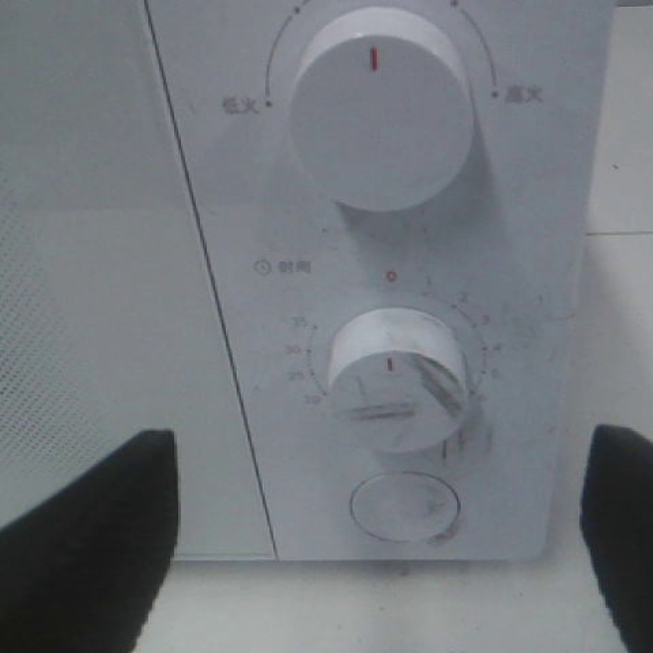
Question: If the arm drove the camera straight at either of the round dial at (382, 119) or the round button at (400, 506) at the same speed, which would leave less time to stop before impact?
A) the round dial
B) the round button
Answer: A

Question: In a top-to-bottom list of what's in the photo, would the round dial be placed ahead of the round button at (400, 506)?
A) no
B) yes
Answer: B

